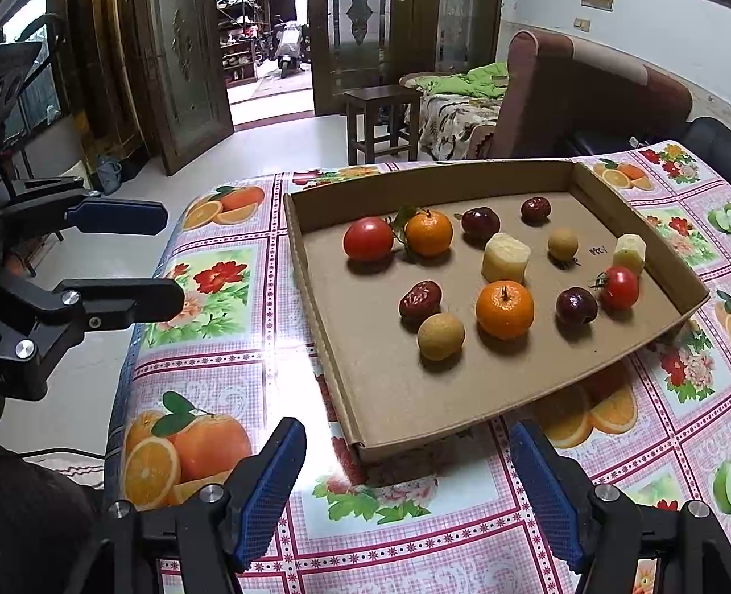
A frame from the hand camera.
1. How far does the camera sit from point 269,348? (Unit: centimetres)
21.2 centimetres
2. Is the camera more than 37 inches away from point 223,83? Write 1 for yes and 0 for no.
1
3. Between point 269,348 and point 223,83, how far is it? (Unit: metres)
3.028 metres
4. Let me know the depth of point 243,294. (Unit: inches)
9.5 inches
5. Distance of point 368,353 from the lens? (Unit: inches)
8.1 inches
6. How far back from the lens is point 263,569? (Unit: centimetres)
12.4 centimetres
